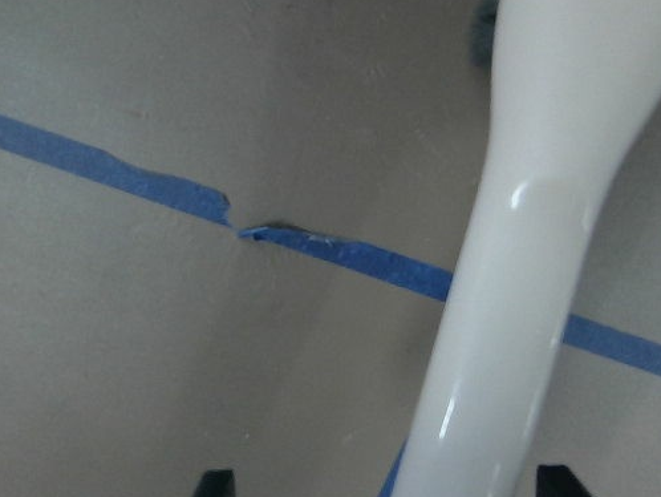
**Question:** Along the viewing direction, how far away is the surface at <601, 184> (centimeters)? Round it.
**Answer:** 12 cm

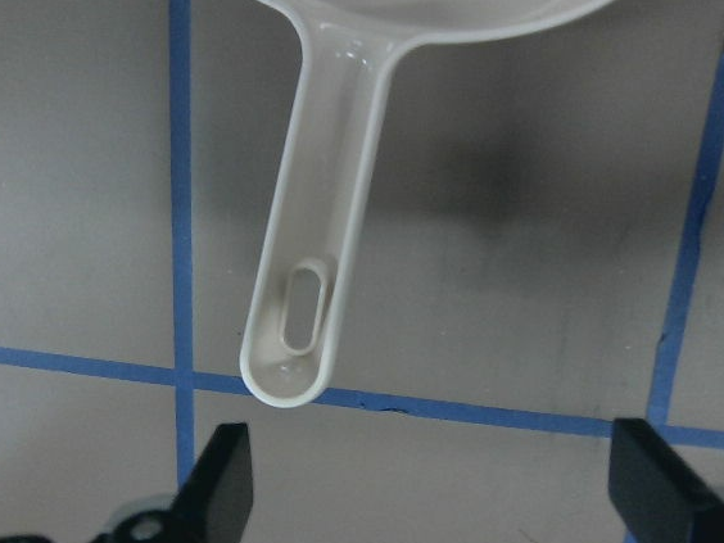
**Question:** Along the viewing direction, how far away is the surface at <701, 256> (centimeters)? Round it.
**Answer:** 27 cm

